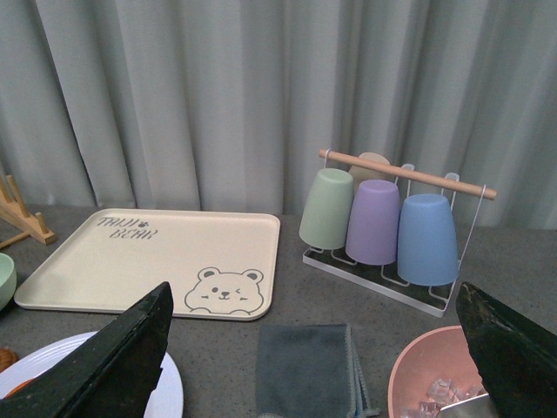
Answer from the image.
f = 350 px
Suppose you drive the end effector forward by 50 centimeters. Would you still come up short of the wooden drying rack @ column 484, row 192? Return a boolean.
Answer: False
Is the wooden drying rack @ column 484, row 192 left or right of the robot hand?
Answer: right
What distance lies between the pink bowl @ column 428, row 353 and the tips of the gripper? [centimetres] Number only.
Answer: 30.7
